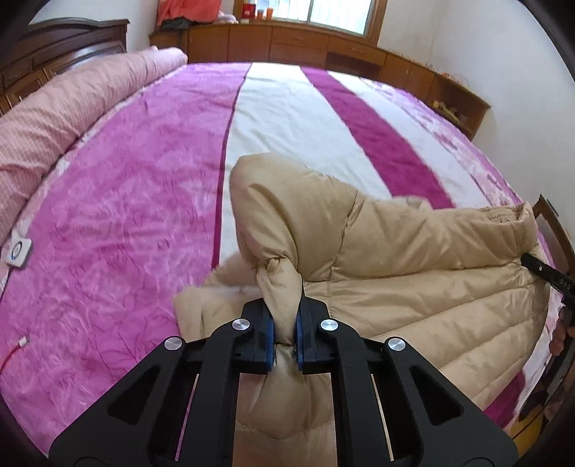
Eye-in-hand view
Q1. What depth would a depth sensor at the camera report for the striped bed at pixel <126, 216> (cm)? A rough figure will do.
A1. 25 cm

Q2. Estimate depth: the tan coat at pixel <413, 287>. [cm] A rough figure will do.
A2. 14 cm

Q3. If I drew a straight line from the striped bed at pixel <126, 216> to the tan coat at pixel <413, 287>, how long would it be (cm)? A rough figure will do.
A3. 35 cm

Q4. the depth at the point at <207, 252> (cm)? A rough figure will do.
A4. 24 cm

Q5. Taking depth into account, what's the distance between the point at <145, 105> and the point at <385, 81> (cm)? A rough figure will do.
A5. 223 cm

